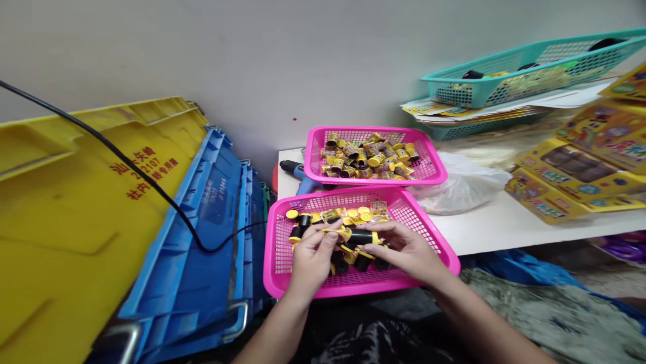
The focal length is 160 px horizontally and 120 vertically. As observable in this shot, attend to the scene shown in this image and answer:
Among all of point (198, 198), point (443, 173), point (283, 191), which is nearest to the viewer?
point (198, 198)

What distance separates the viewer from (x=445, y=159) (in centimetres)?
44.2

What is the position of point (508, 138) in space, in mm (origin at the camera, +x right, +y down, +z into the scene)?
(510, -159, 430)

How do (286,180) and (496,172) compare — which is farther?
(286,180)

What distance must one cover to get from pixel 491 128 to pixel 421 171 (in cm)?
27.5

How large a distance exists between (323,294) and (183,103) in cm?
64.1

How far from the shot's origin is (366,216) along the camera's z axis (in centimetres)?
44.4

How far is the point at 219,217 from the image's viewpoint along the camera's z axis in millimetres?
433

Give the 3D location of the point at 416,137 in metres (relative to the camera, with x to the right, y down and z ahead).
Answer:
(0.303, -0.183, 0.492)

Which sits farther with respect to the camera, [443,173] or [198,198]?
[443,173]

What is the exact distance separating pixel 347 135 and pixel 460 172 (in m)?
0.33

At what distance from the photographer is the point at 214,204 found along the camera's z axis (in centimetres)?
42.5

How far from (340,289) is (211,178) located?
469 mm

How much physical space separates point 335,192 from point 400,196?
168 mm

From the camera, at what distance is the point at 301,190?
0.52m

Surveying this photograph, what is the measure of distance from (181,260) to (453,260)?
0.46 metres

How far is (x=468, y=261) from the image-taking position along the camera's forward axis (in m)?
0.50

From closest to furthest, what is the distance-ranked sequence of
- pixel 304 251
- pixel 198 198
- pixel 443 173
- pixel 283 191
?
1. pixel 304 251
2. pixel 198 198
3. pixel 443 173
4. pixel 283 191

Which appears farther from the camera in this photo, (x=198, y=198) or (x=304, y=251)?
(x=198, y=198)

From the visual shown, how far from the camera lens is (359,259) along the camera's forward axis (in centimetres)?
34.5

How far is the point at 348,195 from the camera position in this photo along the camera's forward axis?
1.438ft

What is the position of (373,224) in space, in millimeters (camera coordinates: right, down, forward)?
(79, 80, 230)

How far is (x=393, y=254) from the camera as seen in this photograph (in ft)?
0.69
